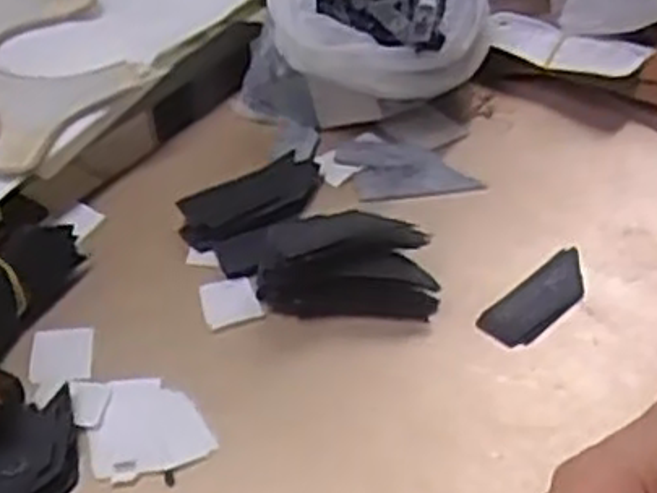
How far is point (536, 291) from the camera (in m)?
0.489
